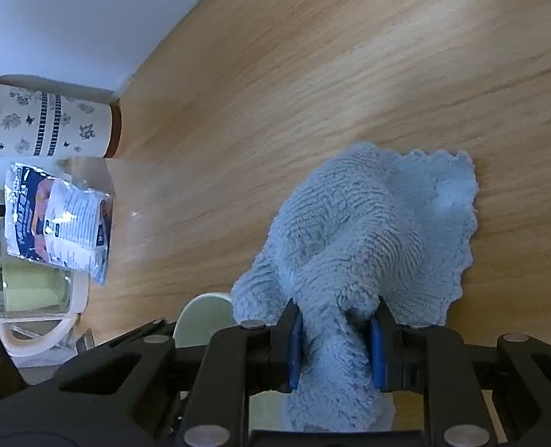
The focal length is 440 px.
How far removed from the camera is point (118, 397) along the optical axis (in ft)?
0.222

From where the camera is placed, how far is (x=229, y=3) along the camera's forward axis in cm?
36.4

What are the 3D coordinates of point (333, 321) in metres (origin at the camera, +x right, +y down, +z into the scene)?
(0.015, 0.026, 0.115)

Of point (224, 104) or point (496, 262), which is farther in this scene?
point (224, 104)

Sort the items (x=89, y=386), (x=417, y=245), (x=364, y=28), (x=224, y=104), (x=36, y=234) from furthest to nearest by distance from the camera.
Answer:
(x=36, y=234) → (x=224, y=104) → (x=364, y=28) → (x=417, y=245) → (x=89, y=386)

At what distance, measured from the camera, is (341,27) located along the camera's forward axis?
0.255 metres

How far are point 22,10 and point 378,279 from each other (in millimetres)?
373

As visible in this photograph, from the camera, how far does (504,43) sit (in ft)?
0.541

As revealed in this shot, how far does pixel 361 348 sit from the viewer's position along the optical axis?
11.3 centimetres

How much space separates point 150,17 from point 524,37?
0.336 m

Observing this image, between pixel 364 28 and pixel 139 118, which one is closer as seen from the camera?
pixel 364 28

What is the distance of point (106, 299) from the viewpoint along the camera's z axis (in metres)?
0.536

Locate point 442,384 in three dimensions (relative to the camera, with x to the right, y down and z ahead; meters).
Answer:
(0.029, 0.029, 0.069)

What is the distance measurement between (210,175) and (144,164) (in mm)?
146

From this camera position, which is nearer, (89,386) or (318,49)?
(89,386)

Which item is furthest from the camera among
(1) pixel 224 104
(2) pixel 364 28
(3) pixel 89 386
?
(1) pixel 224 104

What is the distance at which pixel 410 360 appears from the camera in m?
0.092

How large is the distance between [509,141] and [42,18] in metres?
0.383

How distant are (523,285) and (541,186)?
0.136 feet

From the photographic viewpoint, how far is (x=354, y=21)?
0.246 meters

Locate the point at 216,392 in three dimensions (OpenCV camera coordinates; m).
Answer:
(-0.011, 0.029, 0.071)

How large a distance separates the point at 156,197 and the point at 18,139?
166 mm

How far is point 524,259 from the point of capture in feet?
0.514
